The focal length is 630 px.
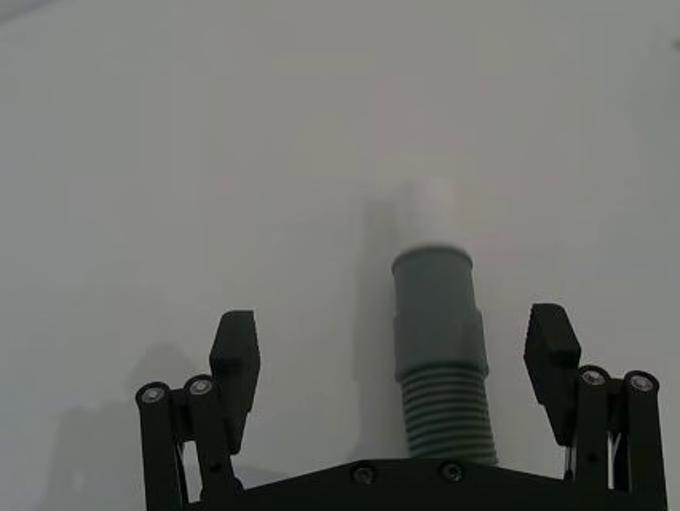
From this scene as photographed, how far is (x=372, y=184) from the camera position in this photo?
10.01 inches

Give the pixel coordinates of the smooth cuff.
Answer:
[438,304]

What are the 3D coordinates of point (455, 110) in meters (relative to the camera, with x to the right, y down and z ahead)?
(0.050, -0.062, 0.267)

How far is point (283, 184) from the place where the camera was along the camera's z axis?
9.94 inches

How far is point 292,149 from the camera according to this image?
26.0 centimetres

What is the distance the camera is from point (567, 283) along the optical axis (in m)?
0.23

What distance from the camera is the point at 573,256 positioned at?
0.23 m

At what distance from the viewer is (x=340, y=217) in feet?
0.81

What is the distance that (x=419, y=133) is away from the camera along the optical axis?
0.26 meters

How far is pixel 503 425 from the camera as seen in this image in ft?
0.67
